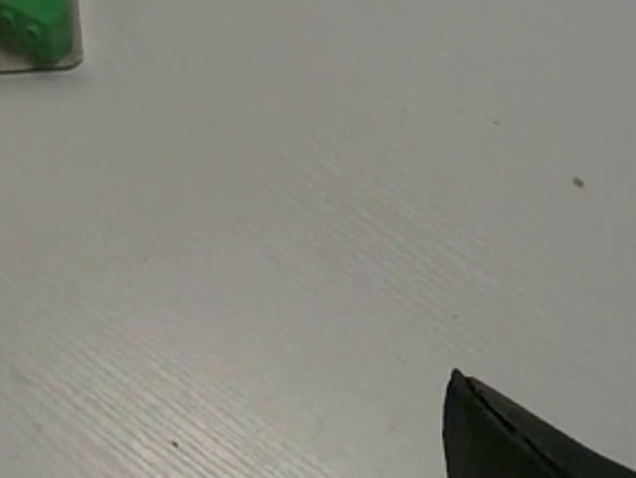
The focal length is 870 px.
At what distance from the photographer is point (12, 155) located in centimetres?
43.4

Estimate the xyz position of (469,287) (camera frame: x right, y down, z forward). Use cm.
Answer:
(7.6, 2.5, 44.2)

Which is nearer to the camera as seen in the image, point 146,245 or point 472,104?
point 146,245

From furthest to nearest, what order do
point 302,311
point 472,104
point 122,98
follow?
1. point 472,104
2. point 122,98
3. point 302,311

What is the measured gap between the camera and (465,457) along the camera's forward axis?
0.137 m

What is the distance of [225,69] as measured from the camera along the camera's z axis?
0.484m

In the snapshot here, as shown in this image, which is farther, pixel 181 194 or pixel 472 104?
pixel 472 104

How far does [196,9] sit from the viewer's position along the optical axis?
501 mm

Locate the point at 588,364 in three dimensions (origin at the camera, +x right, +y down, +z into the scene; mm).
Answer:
(132, 62, 432)

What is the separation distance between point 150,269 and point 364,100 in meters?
0.158

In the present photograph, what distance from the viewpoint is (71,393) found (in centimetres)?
37.9

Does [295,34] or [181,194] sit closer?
[181,194]

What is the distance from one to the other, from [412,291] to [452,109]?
0.120 m

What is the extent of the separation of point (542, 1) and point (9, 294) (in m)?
0.363

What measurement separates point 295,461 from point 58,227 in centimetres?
16.2

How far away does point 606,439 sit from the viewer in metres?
0.414

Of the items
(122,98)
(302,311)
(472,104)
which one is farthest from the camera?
(472,104)

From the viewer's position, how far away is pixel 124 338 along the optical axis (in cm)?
39.6

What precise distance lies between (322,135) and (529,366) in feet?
0.531

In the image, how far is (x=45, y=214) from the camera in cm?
42.1

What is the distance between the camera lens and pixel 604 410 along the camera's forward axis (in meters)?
0.421

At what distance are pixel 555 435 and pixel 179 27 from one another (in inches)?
16.41

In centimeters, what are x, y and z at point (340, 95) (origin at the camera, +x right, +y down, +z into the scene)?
(1.1, -7.9, 48.8)
